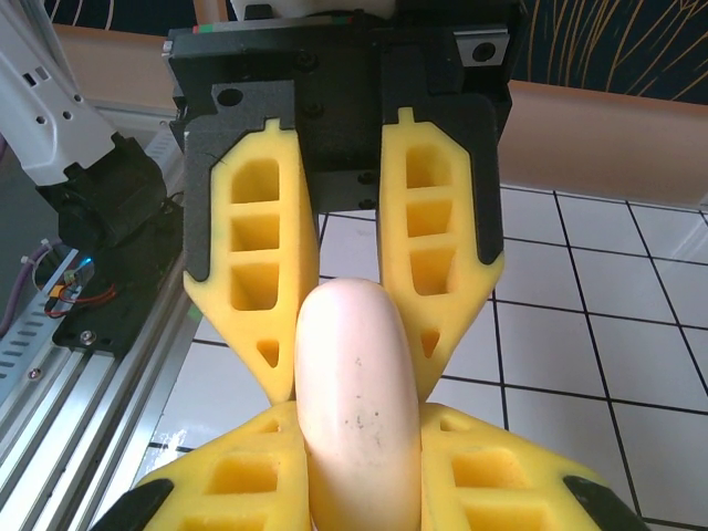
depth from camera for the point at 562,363 43.0 centimeters
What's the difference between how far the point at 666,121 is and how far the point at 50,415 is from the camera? 22.4 centimeters
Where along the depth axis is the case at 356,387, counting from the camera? 7.4 centimeters
